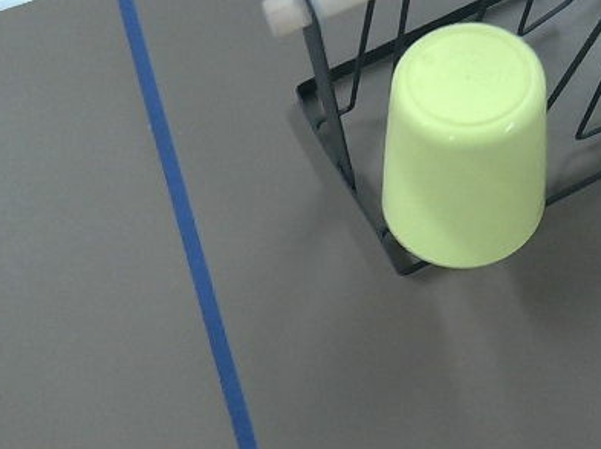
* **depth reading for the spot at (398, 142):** 28 centimetres
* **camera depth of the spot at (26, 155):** 46 centimetres
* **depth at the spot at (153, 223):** 44 centimetres
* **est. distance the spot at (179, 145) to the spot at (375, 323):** 16 centimetres
